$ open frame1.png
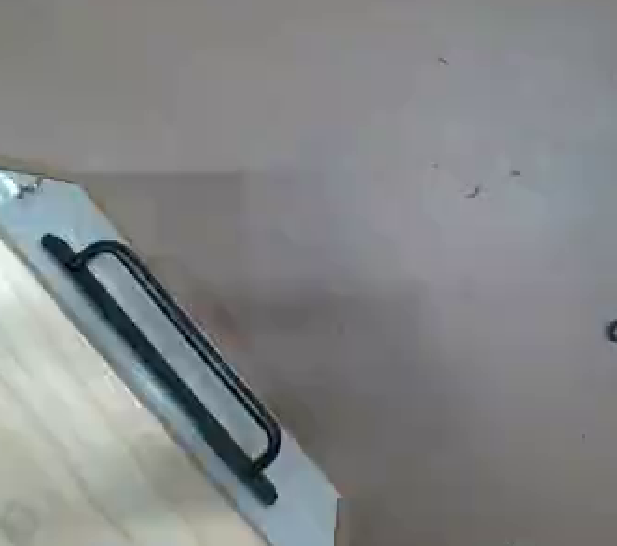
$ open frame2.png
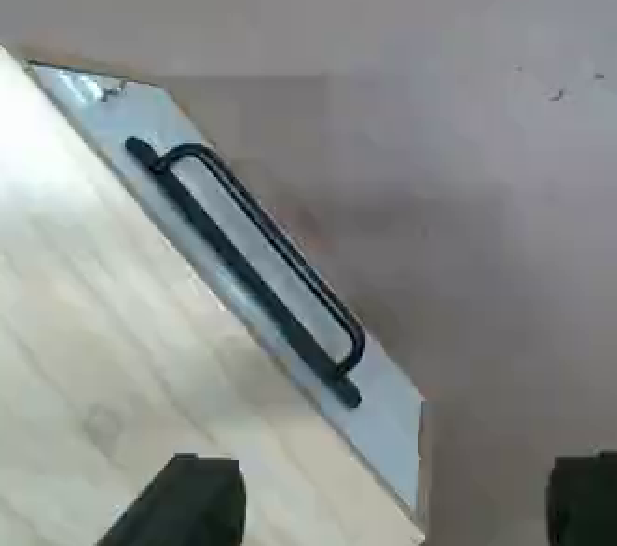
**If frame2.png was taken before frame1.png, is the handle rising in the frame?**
No

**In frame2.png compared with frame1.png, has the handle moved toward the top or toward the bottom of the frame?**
Toward the top

